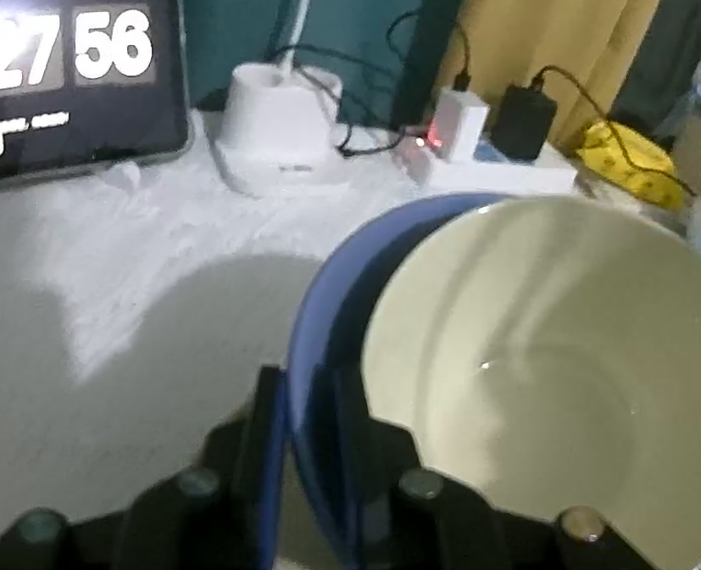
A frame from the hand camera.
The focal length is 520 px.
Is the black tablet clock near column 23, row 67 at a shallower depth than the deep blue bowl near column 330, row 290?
no
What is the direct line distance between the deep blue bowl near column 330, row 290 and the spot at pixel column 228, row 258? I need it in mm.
roughly 195 millimeters
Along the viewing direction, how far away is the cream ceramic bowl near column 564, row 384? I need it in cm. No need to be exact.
roughly 17 centimeters
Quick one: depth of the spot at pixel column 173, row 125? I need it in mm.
roughly 357 millimeters
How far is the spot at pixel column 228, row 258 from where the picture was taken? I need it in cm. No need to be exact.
roughly 32 centimeters
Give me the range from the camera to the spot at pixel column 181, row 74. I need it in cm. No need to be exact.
roughly 35 centimeters
